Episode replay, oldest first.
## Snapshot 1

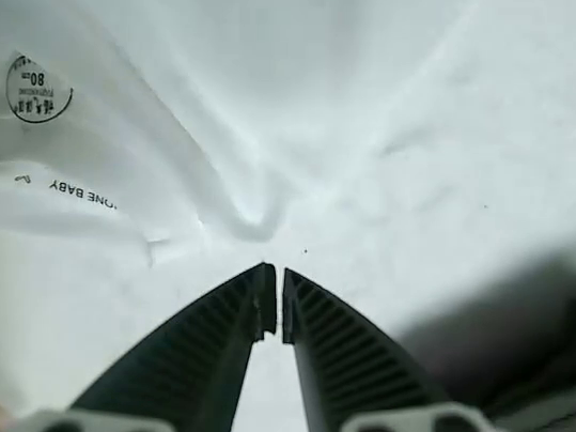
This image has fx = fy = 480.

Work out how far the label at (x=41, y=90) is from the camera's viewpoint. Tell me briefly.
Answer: Roughly 16.8 centimetres.
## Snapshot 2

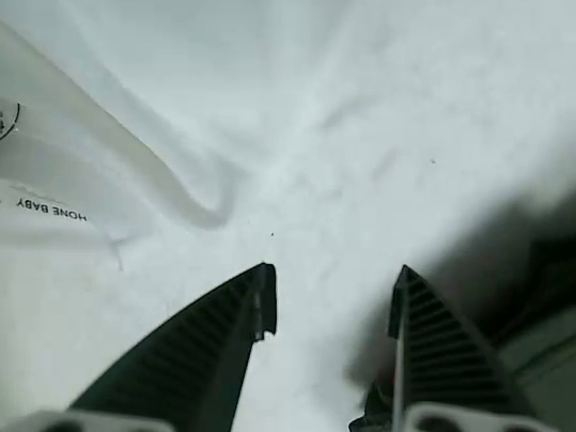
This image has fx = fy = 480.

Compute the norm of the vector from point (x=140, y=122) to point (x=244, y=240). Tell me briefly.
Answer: 6.0 centimetres
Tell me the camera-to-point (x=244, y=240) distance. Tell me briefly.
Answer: 19.8 centimetres.
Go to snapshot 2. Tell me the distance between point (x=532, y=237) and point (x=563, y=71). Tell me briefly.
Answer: Straight line: 6.6 centimetres.
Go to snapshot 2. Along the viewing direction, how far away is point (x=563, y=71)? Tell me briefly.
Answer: Close to 16.8 centimetres.
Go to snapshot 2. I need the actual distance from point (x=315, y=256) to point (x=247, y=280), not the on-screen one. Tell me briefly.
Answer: The distance is about 7.6 centimetres.
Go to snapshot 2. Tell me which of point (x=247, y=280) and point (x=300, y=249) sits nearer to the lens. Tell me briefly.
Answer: Point (x=247, y=280) is nearer.
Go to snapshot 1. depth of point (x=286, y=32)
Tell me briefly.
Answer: 15.4 centimetres.
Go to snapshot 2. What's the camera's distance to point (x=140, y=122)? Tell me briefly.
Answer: 17.9 centimetres or so.
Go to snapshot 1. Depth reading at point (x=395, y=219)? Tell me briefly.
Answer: Estimated at 18.1 centimetres.
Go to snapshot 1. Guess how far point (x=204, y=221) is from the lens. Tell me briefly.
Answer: Roughly 18.7 centimetres.
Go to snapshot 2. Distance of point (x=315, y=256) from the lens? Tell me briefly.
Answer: Looks like 20.0 centimetres.
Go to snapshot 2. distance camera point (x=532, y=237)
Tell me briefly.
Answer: Roughly 19.5 centimetres.
